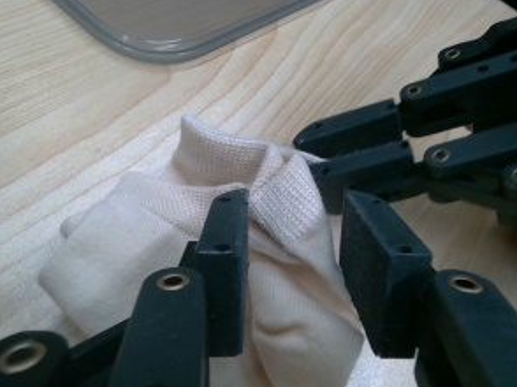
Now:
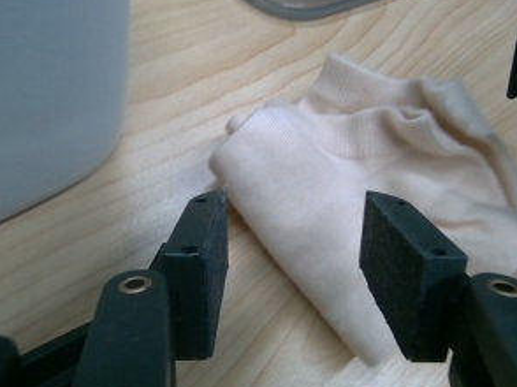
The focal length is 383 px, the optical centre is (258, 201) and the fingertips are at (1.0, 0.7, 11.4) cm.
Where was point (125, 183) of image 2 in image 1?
out of view
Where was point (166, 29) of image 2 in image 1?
[10, 99]
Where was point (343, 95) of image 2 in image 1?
[203, 165]
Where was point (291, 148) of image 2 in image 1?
[131, 254]
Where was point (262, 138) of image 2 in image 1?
[101, 245]
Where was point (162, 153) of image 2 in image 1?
[2, 261]
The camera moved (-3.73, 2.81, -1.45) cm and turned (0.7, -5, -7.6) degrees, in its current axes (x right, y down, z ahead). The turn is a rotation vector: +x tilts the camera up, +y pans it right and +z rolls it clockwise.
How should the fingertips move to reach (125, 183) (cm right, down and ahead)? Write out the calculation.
Same point in image 1: out of view, so can't triangulate
Estimated depth: about 13.2 cm
Right of the camera = (x - centre x) * depth / focal length = (125 - 258) * 13.2 / 383 = -4.6 cm
Down from the camera = (y - centre y) * depth / focal length = (183 - 201) * 13.2 / 383 = -0.6 cm
Offset = (right, down, depth) - fingertips = (-4.6, -0.6, 13.2) - (1.0, 0.7, 11.4) = (-5.6, -1.3, 1.8) cm
If I closed now, would that point be between the fingertips? no
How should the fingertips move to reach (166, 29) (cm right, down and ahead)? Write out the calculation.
Same point in image 1: (10, 99)
Lens distortion: small
With the camera's turn undone = (10, 99) rotated by (-0.7, 5, 7.6) degrees = (70, 81)
Disparity in x = 70 - 166 = -96 px
Pixels from centre = 70 - 258 = -188 px
Depth = (focal length * move right - pixels from centre * move ahead) / disparity = (383 * (-3.73) - (-188) * (-1.45)) / (-96) = (-1428.59 - 272.6) / (-96) = -1701.19 / (-96) = 17.7 cm
Right of the camera = (x - centre x) * depth / focal length = (166 - 258) * 17.7 / 383 = -4.3 cm
Down from the camera = (y - centre y) * depth / focal length = (29 - 201) * 17.7 / 383 = -7.9 cm
Offset = (right, down, depth) - fingertips = (-4.3, -7.9, 17.7) - (1.0, 0.7, 11.4) = (-5.3, -8.6, 6.3) cm
If I closed now, would that point be between the fingertips? no
